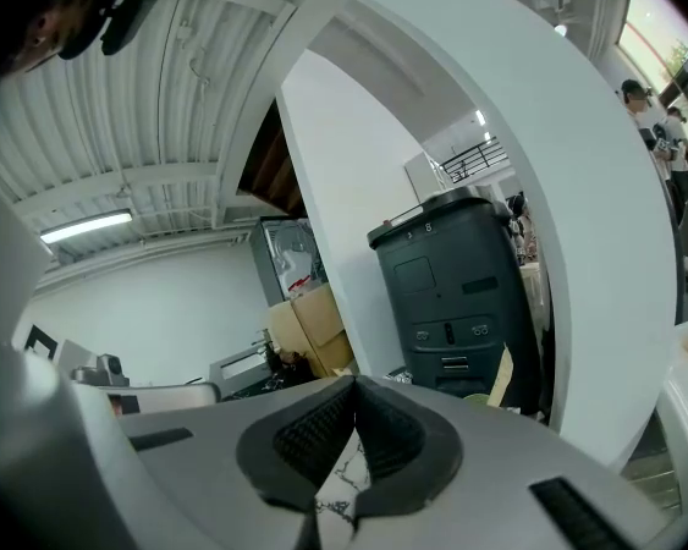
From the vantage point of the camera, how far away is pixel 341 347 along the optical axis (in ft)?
3.082

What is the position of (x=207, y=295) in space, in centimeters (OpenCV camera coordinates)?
(-221.5, 30.3, 261.7)

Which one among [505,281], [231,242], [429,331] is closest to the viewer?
[505,281]

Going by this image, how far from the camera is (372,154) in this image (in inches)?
57.19

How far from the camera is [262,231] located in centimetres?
165.5

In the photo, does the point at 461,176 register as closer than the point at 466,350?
No

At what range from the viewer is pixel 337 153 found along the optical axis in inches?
45.05

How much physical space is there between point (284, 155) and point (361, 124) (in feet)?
2.886

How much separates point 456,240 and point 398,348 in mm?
725

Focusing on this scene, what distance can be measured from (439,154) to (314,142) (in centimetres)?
552.4

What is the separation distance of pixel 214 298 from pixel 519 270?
11.548 feet

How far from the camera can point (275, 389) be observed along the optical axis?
0.750m

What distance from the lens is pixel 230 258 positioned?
301.6cm

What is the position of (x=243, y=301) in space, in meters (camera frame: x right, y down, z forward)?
(-1.729, 0.438, 2.967)

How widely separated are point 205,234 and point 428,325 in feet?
10.964

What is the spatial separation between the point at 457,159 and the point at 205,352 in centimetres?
766.9

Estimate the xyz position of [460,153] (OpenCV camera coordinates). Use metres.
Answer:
(3.419, -3.715, 4.417)

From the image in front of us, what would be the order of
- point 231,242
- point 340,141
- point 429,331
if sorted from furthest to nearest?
point 231,242 → point 340,141 → point 429,331

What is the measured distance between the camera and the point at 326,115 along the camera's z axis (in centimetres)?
120.9

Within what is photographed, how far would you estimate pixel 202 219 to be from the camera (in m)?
2.487

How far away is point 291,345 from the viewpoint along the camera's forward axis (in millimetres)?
1015

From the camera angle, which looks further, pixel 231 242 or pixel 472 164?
pixel 472 164

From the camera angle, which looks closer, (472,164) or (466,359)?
(466,359)
